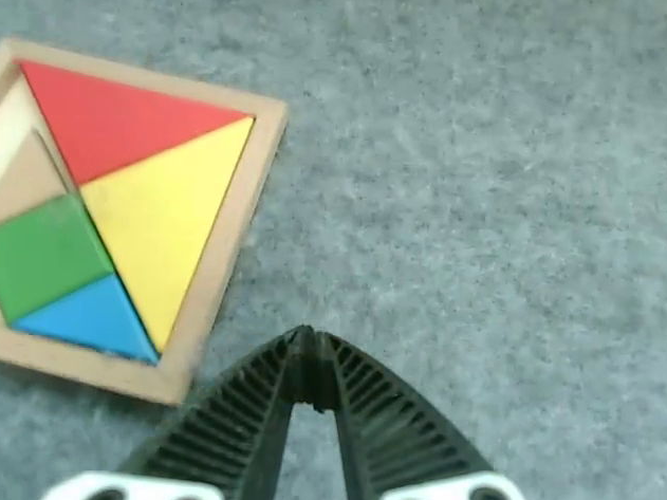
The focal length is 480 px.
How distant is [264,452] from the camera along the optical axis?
8.8 centimetres

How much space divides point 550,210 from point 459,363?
73mm

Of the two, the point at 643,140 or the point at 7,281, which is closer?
the point at 7,281

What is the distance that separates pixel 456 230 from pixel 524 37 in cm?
10.9

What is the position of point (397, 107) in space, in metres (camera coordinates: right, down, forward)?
(0.027, -0.060, 0.201)

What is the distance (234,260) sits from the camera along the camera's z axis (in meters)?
0.169

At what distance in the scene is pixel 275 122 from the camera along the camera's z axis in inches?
7.30

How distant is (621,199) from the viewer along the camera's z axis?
18.9 centimetres

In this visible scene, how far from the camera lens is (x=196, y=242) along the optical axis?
0.163 m

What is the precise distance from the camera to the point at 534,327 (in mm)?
167

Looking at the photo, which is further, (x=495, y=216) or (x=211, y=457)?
(x=495, y=216)

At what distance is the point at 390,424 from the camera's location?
0.090 m

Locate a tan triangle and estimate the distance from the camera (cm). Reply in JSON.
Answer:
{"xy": [28, 171], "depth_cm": 17.2}

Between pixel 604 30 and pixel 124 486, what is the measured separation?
26.4 centimetres

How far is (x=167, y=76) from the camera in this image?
0.190 meters

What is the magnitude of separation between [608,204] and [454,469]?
0.152m

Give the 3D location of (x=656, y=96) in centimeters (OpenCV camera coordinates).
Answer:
(14.6, -6.9, 21.2)
